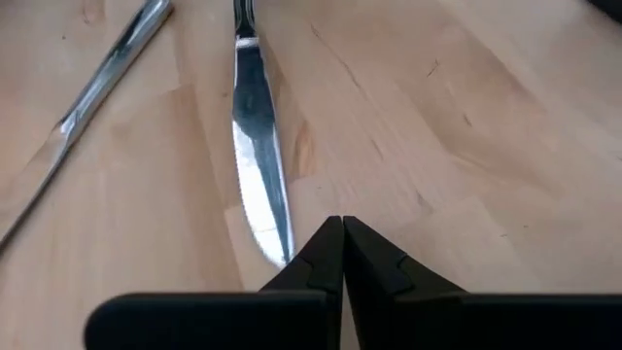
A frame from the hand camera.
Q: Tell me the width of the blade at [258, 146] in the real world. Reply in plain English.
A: Approximately 0.019 m.
